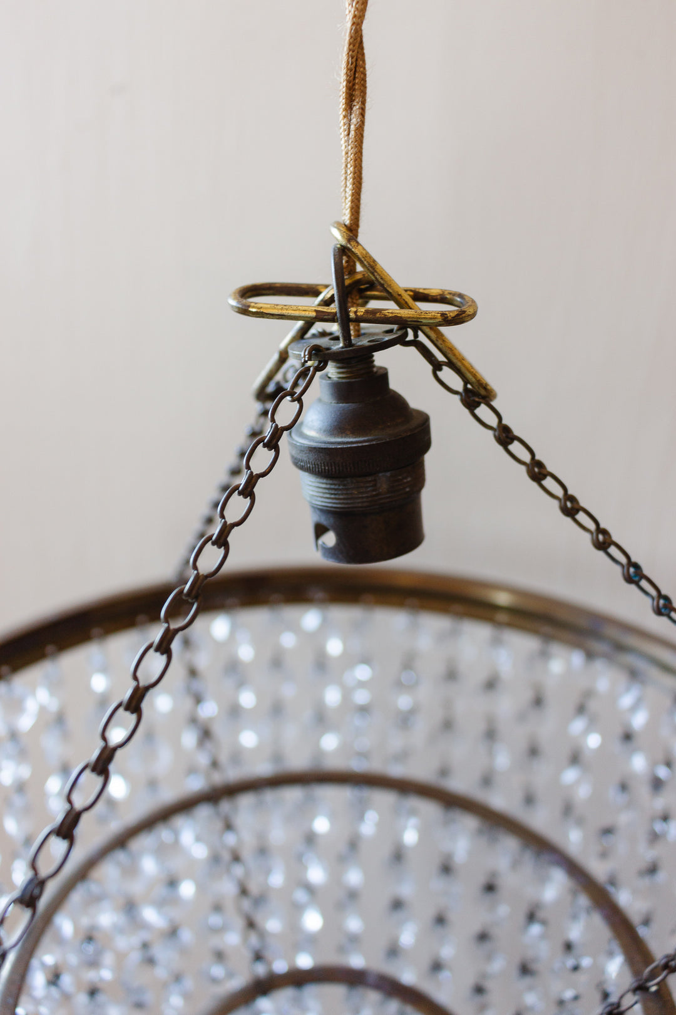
Prompt: The brass ring located at x=356, y=312 and the spot at x=39, y=650: which of them is farther from the lens?
(A) the brass ring located at x=356, y=312
(B) the spot at x=39, y=650
Response: (B)

Prompt: The spot at x=633, y=649 and the spot at x=347, y=372: which of them is farther from the lens?
(A) the spot at x=633, y=649
(B) the spot at x=347, y=372
Response: (A)

Prompt: Could you work out the distance between the spot at x=409, y=429 and the brass ring located at x=356, y=312?
(A) 19 millimetres
(B) 9 millimetres
(C) 37 millimetres
Response: (C)

Prompt: From this vantage point, how far off is the spot at x=409, y=429?
(A) 155 millimetres
(B) 71 millimetres
(C) 337 millimetres
(D) 33 millimetres
Response: (C)

